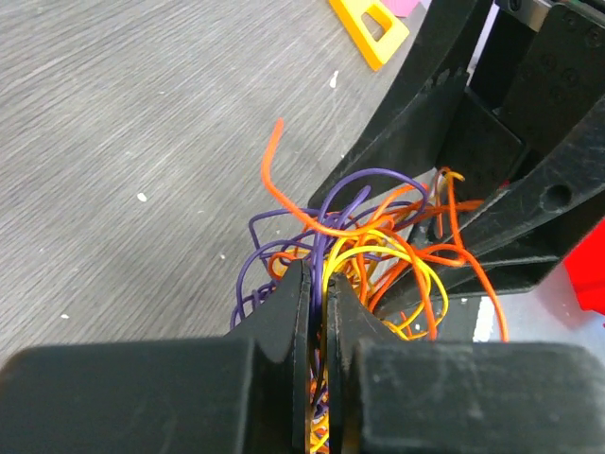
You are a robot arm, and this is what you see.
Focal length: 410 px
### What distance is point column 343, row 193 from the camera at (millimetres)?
189 mm

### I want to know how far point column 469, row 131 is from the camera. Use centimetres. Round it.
18 cm

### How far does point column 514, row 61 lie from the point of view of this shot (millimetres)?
164 mm

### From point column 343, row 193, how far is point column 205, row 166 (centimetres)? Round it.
14 cm

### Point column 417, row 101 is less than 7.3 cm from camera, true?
Nope

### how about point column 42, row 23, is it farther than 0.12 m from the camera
Yep

